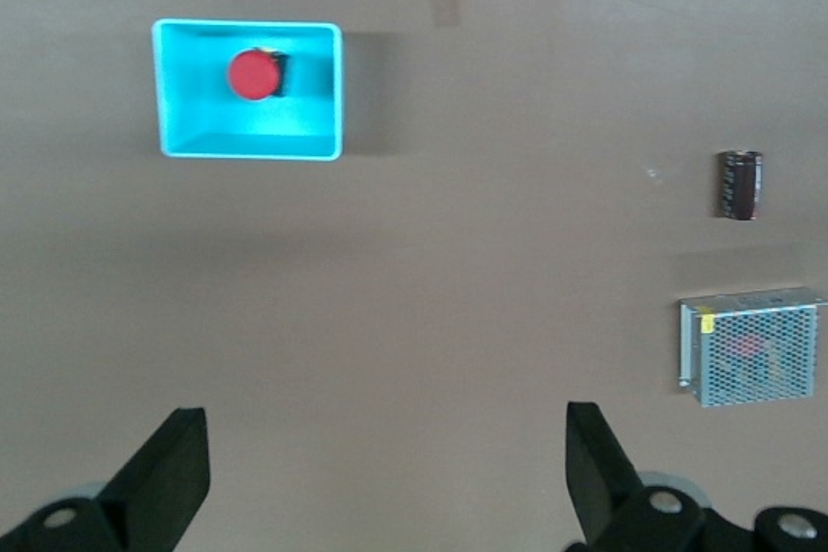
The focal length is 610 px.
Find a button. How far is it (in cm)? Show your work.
Pixel: (249, 74)
Edge pixels: (229, 78), (280, 71)
Apparent size = sqrt((280 - 229)^2 + (78 - 71)^2) = 51 px
Real size ≈ 4.0 cm
Distance from the camera = focal length * real size / apparent size = 610 * 4.0 / 51 = 47.8 cm
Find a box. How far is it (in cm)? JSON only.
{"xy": [185, 99], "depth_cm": 51.9}
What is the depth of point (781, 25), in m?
0.54
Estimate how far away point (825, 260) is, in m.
0.59
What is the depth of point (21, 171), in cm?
56.2
